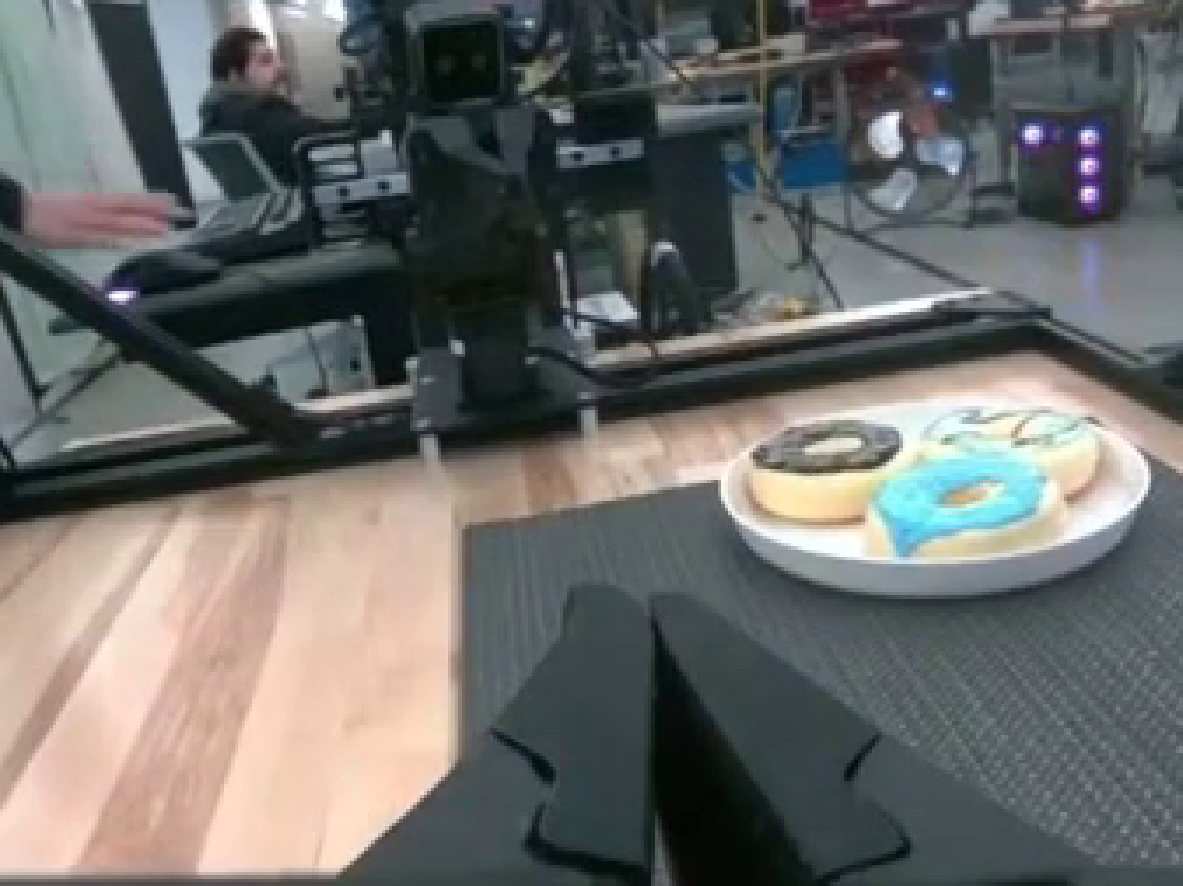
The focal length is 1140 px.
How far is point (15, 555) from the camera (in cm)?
70.3
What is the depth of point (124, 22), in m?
3.458
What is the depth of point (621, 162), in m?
0.629
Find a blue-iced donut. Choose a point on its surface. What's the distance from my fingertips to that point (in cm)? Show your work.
Where the fingertips would meet: at (657, 634), depth ≈ 10.9 cm
Blue-iced donut: at (971, 506), depth ≈ 48.1 cm
Forward = object depth - fingertip depth = 48.1 - 10.9 = 37.2 cm
Right of the fingertips ≈ 16.9 cm
Down from the fingertips ≈ 1.0 cm
Straight-line distance = sqrt(forward^2 + right^2 + down^2) = sqrt(37.2^2 + 16.9^2 + 1.0^2) = 40.9 cm
